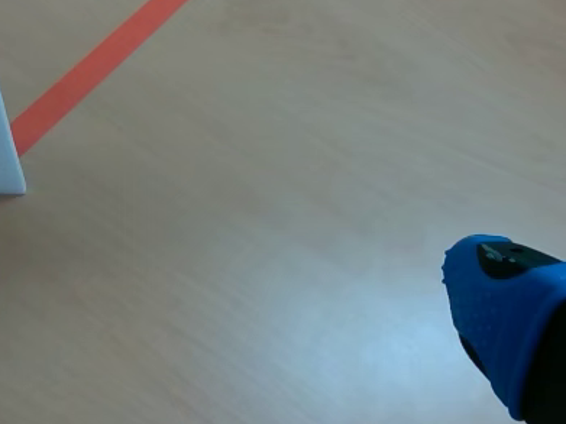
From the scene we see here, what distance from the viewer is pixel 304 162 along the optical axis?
0.357 metres

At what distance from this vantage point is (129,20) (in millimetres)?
388

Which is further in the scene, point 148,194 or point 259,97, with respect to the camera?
point 259,97

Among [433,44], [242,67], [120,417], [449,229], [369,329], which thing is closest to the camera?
[120,417]

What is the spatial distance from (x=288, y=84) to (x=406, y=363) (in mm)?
196

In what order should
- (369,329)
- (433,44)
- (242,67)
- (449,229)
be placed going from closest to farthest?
1. (369,329)
2. (449,229)
3. (242,67)
4. (433,44)

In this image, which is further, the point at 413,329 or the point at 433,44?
the point at 433,44

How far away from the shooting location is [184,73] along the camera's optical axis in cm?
37.5

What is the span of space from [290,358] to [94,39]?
9.54 inches

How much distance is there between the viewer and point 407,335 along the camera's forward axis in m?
0.313

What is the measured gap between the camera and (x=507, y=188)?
37.3cm

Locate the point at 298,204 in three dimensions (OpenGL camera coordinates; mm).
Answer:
(9, 4, -342)

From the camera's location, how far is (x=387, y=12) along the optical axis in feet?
1.424

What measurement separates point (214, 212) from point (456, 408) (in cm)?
17.1

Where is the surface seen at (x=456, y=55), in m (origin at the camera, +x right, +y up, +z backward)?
(0.127, 0.115, -0.425)

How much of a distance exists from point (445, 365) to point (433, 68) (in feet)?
0.707

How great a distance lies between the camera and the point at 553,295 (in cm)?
8.5

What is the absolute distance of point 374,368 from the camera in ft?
0.986

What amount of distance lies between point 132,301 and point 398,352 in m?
0.146

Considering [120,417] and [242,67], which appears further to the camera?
[242,67]

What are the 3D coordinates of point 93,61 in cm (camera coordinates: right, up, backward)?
(-12.2, 9.7, -36.5)

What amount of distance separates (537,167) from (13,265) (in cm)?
33.2

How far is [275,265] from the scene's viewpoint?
320 mm
